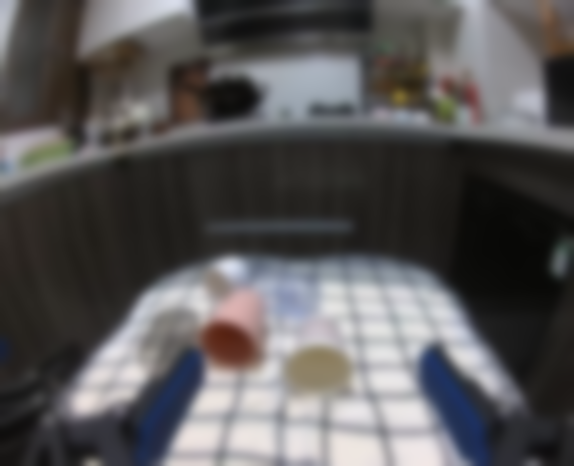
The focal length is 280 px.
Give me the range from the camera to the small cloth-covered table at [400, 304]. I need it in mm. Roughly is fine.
433mm
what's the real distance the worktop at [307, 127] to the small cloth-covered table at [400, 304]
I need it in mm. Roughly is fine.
707mm
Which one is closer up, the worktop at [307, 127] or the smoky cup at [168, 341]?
the smoky cup
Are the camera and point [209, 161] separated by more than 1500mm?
no
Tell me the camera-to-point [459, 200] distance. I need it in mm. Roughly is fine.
911mm
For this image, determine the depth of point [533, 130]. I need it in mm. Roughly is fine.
408mm
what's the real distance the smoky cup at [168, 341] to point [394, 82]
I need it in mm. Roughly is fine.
1421mm
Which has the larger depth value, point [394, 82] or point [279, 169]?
point [394, 82]
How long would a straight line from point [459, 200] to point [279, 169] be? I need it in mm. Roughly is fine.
677mm
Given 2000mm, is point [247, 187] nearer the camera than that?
yes
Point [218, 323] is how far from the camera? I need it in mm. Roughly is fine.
333mm
